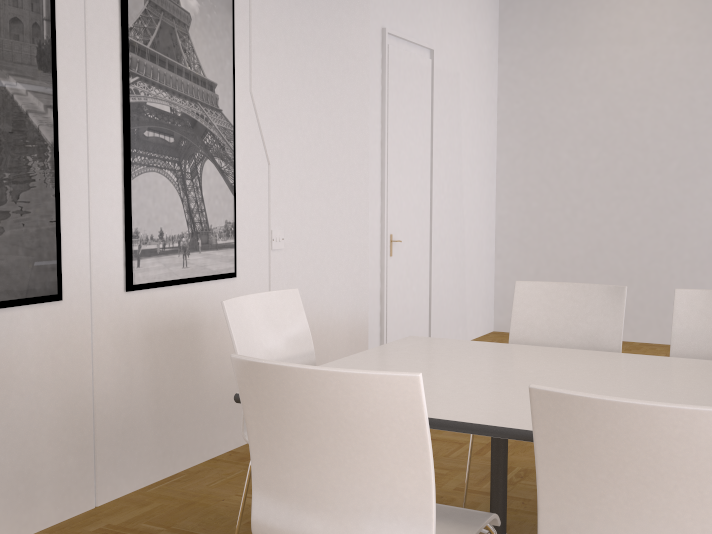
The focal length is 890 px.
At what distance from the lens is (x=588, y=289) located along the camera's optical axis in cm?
369

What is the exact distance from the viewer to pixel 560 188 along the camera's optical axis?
26.6 feet

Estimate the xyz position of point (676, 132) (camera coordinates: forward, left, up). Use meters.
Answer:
(7.59, -2.77, 1.16)

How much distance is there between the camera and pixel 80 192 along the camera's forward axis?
11.6 feet

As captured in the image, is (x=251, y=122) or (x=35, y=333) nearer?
(x=35, y=333)

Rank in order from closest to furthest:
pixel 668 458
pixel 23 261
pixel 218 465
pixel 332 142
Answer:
pixel 668 458, pixel 23 261, pixel 218 465, pixel 332 142

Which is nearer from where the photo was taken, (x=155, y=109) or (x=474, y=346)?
(x=474, y=346)

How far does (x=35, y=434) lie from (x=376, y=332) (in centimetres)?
320

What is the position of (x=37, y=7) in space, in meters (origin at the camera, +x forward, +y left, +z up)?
(3.30, 1.17, 0.96)

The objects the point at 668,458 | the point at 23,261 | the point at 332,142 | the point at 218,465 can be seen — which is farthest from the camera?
the point at 332,142

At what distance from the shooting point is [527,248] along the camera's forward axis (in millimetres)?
8288

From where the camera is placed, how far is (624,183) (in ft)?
25.7

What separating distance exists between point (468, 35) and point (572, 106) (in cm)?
119

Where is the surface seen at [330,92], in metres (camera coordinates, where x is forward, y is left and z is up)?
(5.25, 0.15, 1.03)

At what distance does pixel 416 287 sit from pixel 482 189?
1.68m

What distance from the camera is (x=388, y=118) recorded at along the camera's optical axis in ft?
20.5

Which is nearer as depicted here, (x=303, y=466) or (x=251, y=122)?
(x=303, y=466)

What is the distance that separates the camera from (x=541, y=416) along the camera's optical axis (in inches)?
67.0

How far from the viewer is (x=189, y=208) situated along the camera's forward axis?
4111 mm

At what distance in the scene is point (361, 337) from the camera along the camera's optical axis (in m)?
5.72

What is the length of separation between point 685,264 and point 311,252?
13.1 feet

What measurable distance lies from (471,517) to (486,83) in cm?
632

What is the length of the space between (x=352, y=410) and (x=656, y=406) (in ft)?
2.09
